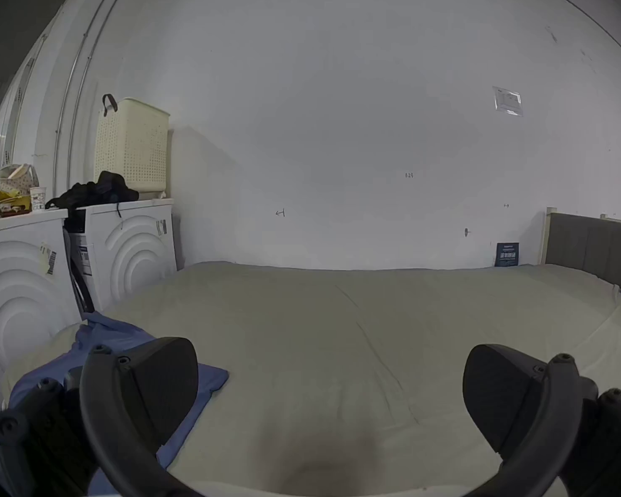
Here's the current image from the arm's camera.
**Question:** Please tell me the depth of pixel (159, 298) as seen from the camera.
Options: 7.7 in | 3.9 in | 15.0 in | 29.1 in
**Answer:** 29.1 in

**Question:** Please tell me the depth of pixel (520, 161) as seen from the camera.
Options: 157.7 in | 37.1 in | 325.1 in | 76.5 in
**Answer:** 37.1 in

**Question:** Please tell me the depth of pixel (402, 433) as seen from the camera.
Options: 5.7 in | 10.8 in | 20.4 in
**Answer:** 10.8 in

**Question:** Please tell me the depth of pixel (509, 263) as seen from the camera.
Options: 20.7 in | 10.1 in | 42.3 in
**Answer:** 42.3 in

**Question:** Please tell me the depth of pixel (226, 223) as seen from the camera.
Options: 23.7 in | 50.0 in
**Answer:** 50.0 in

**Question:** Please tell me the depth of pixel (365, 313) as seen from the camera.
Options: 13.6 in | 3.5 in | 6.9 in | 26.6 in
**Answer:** 26.6 in

